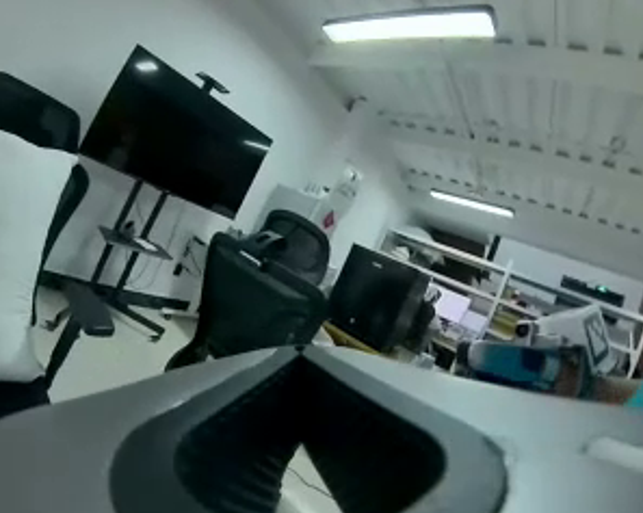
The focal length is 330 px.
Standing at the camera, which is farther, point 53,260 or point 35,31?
point 53,260

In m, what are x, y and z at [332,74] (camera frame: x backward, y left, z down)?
(-3.202, -0.131, -1.974)

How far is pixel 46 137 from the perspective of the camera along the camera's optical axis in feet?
2.420

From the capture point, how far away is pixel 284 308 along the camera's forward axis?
3.039ft

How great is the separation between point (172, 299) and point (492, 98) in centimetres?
332.6

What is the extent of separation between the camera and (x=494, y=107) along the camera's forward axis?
2.614 metres

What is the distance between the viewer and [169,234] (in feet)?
7.957

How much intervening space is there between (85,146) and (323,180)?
2465 mm

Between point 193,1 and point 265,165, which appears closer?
point 193,1

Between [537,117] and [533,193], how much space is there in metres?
1.784

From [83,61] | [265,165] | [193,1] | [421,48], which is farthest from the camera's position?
[265,165]

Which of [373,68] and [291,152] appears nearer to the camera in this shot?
[373,68]

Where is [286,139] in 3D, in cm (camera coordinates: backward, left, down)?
(-305.1, 34.1, -114.5)

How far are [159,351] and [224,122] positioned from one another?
1.653 m

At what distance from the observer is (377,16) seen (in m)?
1.627

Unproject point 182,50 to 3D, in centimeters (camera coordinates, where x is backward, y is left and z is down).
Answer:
(-196.3, 102.0, -147.6)

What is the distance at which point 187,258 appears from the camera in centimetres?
261.9

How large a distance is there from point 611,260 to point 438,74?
366.8 cm

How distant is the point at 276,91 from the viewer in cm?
273.9

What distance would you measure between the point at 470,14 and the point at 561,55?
2.930 ft

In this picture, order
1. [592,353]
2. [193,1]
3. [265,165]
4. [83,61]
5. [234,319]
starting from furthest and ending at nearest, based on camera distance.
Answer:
[265,165]
[193,1]
[83,61]
[234,319]
[592,353]

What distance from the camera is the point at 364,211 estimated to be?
4267mm

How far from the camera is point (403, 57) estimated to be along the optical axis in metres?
2.257
